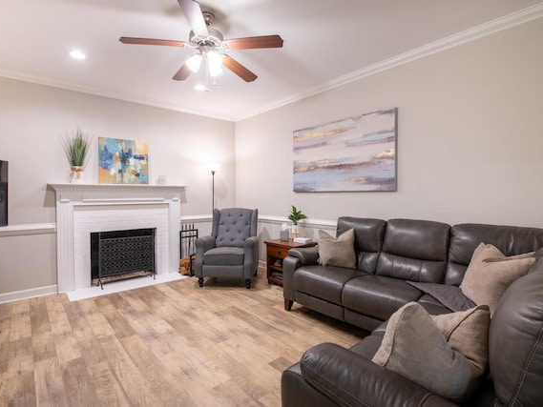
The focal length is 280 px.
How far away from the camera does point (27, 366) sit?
6.54 ft

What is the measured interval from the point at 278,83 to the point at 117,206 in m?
2.81

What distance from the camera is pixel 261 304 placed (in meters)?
3.20

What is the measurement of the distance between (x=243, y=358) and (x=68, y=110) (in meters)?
3.72

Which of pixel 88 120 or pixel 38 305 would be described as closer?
pixel 38 305

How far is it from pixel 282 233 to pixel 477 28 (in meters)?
2.97

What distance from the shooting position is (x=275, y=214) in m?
4.56

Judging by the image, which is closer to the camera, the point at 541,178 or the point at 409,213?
the point at 541,178

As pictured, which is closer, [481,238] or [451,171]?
[481,238]

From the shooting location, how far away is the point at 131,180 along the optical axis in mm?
4035

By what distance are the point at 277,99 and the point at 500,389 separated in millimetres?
4086

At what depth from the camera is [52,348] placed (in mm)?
2234

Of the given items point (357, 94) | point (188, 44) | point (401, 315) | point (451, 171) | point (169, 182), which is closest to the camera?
point (401, 315)

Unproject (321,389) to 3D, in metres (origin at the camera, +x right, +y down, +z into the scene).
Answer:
(0.19, 0.71, 1.06)

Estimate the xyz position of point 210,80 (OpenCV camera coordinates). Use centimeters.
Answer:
(-78, -157, 352)

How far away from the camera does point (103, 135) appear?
12.5 feet

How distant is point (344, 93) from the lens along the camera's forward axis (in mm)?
3546

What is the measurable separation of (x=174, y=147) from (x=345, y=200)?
285 cm

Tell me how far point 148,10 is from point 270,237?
3.38 meters

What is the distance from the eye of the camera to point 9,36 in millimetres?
2442

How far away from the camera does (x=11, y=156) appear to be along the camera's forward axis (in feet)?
10.4

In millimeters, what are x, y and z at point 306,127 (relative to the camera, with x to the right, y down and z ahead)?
(495, -1085, 3971)

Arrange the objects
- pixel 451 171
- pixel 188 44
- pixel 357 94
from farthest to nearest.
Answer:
pixel 357 94 → pixel 451 171 → pixel 188 44
